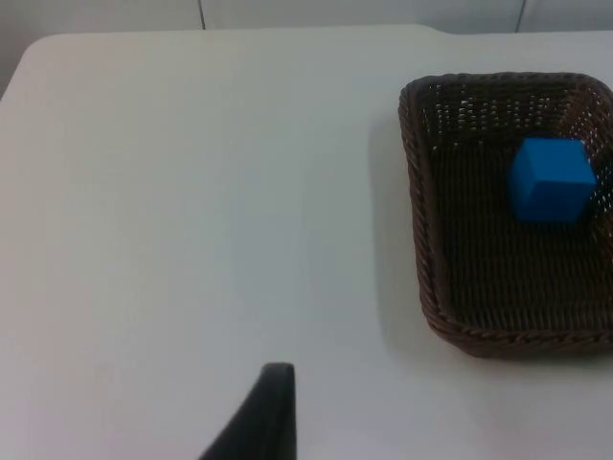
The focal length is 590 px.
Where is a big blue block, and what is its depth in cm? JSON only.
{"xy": [552, 181], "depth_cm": 47.0}
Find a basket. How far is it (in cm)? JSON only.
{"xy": [511, 287], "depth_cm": 47.0}
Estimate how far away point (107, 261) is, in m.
0.51
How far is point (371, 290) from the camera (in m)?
0.48
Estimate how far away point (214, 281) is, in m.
0.49
